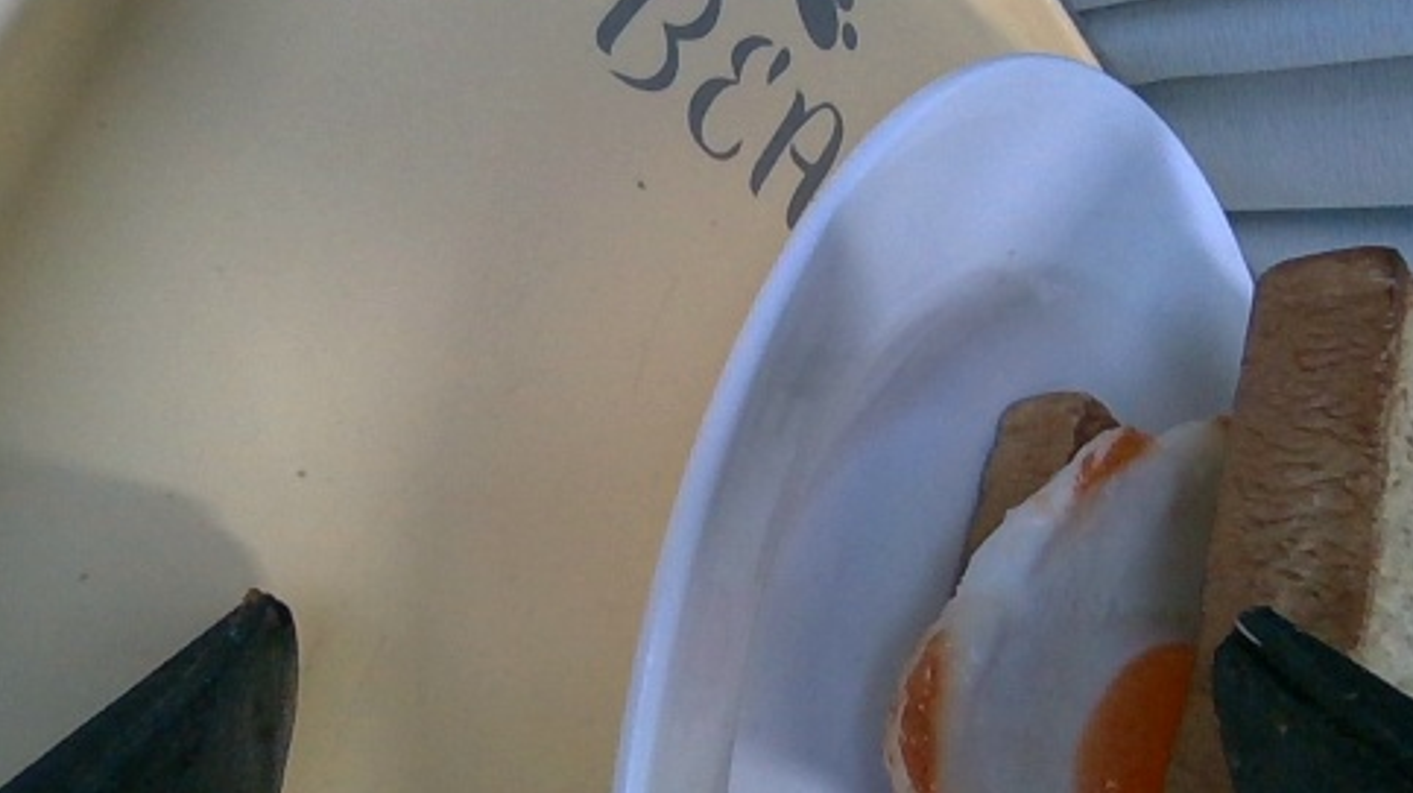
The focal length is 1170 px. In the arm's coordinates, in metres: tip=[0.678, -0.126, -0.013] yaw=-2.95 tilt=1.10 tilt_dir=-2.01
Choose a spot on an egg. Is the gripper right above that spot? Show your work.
Egg: at (1072, 762)
Where the gripper would land: (438, 649)
Error right in the picture ~ 0.068 m
Error up in the picture ~ -0.011 m
Picture right, in the arm's axes = (cos(yaw), sin(yaw)) = (cos(-2.95), sin(-2.95)) = (-0.982, -0.190)
Picture up, in the arm's axes = (-sin(yaw), cos(yaw)) = (0.190, -0.982)
Move = error right * picture right + error up * picture up = 0.068 * (-0.982, -0.190) + (-0.011) * (0.190, -0.982) = (-0.069, -0.002) m
Target = tip + move = (0.678, -0.126) + (-0.069, -0.002) = (0.609, -0.128) m
Distance to move = sqrt((-0.069)**2 + (-0.002)**2) = 0.069 m
Lined up (within 0.02 m)? 0.069 >= 0.02, so no
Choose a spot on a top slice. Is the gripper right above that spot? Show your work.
Top slice: at (1335, 525)
Where the gripper would land: (438, 649)
Error right in the picture ~ 0.080 m
Error up in the picture ~ 0.018 m
Picture right, in the arm's axes = (cos(yaw), sin(yaw)) = (cos(-2.95), sin(-2.95)) = (-0.982, -0.190)
Picture up, in the arm's axes = (-sin(yaw), cos(yaw)) = (0.190, -0.982)
Move = error right * picture right + error up * picture up = 0.080 * (-0.982, -0.190) + 0.018 * (0.190, -0.982) = (-0.075, -0.033) m
Target = tip + move = (0.678, -0.126) + (-0.075, -0.033) = (0.603, -0.159) m
Distance to move = sqrt((-0.075)**2 + (-0.033)**2) = 0.082 m
Lined up (within 0.02 m)? 0.082 >= 0.02, so no
